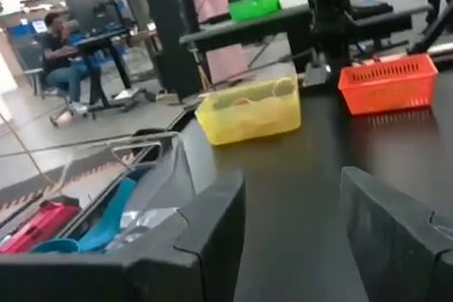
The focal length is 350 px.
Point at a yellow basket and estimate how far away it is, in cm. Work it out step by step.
Position in the image: (249, 112)
Opposite edges: (199, 121), (299, 102)
Apparent span = √((299 - 199)² + (121 - 102)²) = 102 px
Physical span ≈ 17.8 cm
Distance = focal length · physical span / apparent span = 350 · 17.8 / 102 = 61.1 cm
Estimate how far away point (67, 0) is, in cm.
398.9
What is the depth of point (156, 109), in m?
4.407
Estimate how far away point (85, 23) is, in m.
4.110
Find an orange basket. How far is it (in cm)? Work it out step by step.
Position in the image: (387, 86)
Opposite edges: (343, 93), (434, 78)
Apparent span = √((434 - 343)² + (93 - 78)²) = 92 px
Physical span ≈ 14.0 cm
Distance = focal length · physical span / apparent span = 350 · 14.0 / 92 = 53.3 cm
